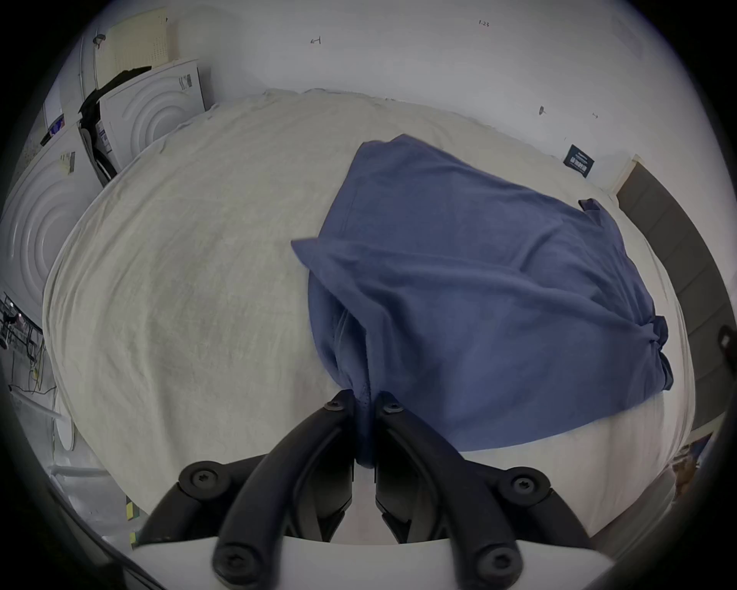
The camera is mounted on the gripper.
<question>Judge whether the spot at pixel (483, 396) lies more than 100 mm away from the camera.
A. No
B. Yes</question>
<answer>B</answer>
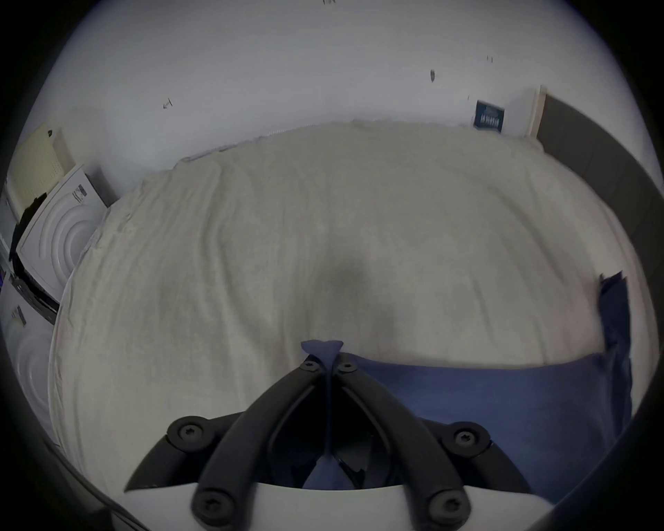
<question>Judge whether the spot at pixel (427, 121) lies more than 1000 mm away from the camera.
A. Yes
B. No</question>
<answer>B</answer>
